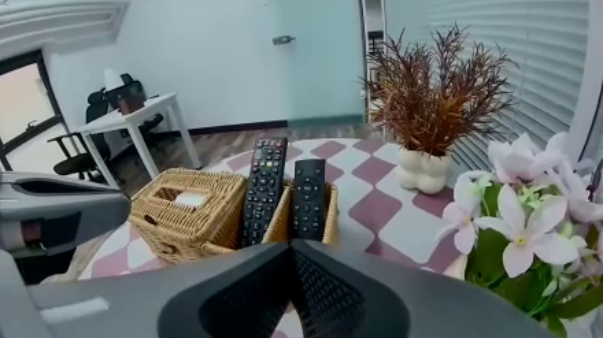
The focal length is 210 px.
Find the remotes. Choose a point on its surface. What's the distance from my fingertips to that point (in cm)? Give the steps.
Where the fingertips would meet: pixel (281, 240), depth ≈ 10.7 cm
Remotes: pixel (266, 189), depth ≈ 27.0 cm
Ahead = object depth − fingertip depth = 27.0 − 10.7 = 16.3 cm
Right of the fingertips ≈ -3.0 cm
Down from the fingertips ≈ 0.9 cm
Straight-line distance = √(ahead² + right² + down²) = √(16.3² + (-3.0)² + 0.9²) = 16.6 cm
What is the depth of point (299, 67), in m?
2.127
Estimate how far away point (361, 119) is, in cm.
227.5
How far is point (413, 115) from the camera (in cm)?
27.7
